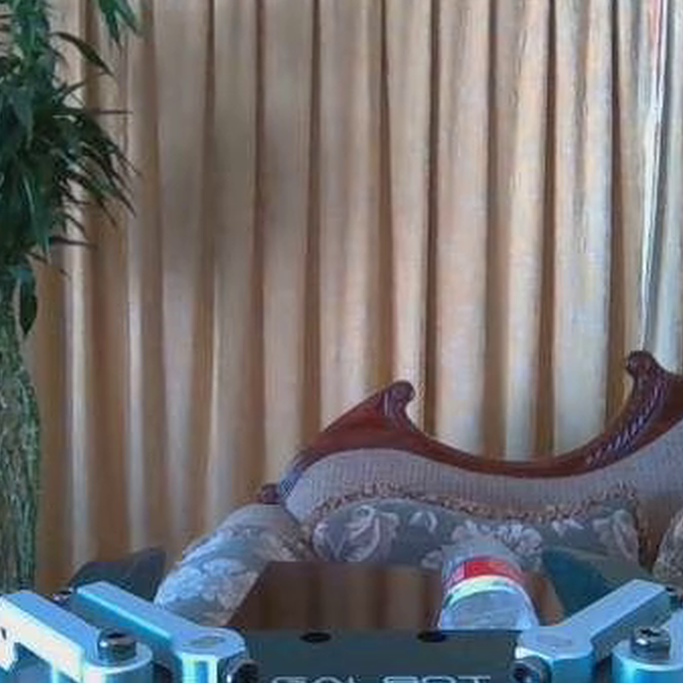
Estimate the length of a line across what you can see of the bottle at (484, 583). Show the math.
Physical size ≈ 5.5 cm
Endpoints: (444, 583), (523, 583)
Apparent size = 523 - 444 = 79 px
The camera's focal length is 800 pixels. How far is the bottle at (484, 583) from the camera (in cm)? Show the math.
Depth = focal length · physical size / apparent size = 800 · 5.5 / 79 = 55.7 cm
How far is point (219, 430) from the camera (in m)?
2.574
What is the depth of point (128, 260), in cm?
253.9
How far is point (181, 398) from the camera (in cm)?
256.0
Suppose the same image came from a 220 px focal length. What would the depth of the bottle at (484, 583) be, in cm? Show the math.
Depth = focal length · physical size / apparent size = 220 · 5.5 / 79 = 15.3 cm
